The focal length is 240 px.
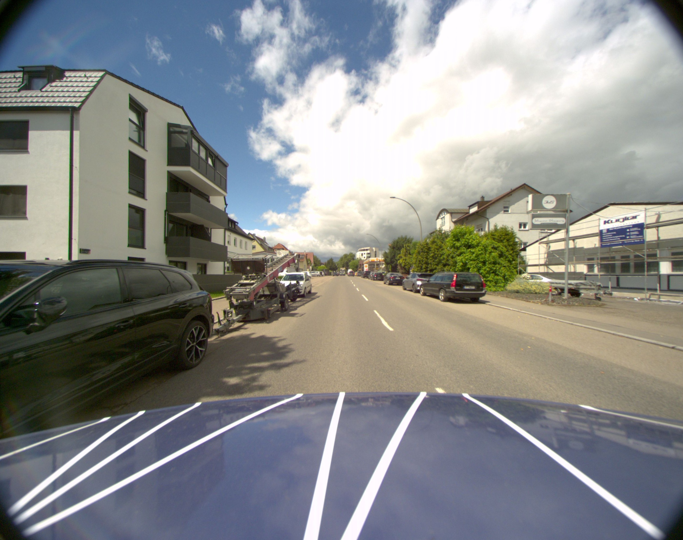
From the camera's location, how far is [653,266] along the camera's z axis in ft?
48.4

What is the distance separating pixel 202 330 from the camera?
4.22m

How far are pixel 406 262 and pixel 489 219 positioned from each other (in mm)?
12615

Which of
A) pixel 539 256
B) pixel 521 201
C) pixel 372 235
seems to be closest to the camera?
pixel 539 256

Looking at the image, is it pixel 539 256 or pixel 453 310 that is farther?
pixel 539 256

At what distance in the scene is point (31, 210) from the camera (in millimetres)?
10026

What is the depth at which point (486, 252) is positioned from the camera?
53.5ft

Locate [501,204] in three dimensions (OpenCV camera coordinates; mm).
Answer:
(22257, -9576, 33686)

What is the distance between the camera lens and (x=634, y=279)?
15693 mm

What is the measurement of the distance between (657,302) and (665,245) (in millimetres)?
3484

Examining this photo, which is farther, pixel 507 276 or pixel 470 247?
pixel 470 247

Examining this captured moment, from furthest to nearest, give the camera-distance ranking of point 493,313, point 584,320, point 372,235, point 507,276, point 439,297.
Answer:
point 372,235 → point 507,276 → point 439,297 → point 493,313 → point 584,320

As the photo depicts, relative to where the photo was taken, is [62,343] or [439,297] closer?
[62,343]

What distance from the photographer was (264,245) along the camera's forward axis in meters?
70.6

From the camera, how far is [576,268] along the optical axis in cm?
1941

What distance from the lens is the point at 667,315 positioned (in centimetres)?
918

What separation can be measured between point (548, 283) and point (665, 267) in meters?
6.24

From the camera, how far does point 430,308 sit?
10270 millimetres

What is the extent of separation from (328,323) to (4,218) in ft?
47.7

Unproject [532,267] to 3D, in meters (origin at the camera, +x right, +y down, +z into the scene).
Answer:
(18.93, -0.48, 23.98)

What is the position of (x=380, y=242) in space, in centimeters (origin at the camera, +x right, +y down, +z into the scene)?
(839, -657, 5334)

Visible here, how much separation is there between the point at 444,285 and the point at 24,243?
18311 millimetres

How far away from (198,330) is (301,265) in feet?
209
